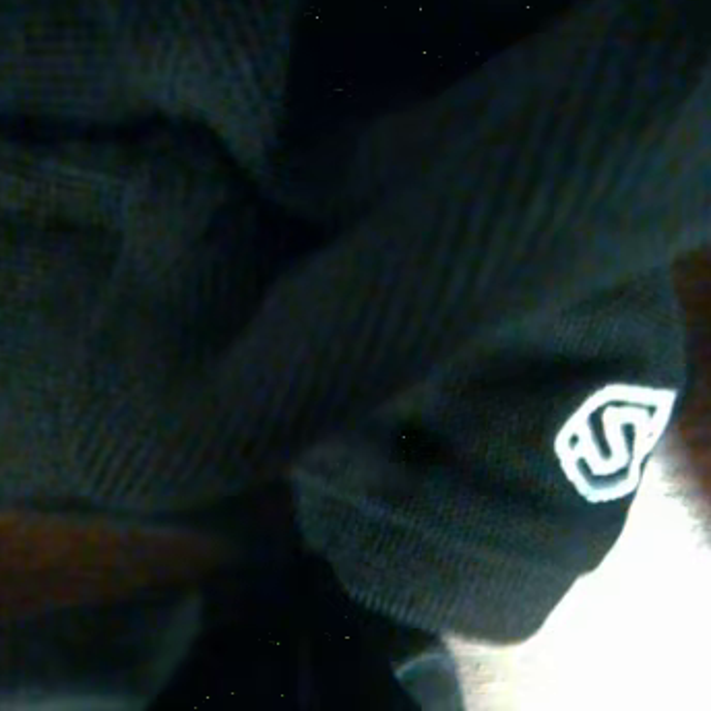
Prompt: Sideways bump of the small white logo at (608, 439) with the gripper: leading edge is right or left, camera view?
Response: Right

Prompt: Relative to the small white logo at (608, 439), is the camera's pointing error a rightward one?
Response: No

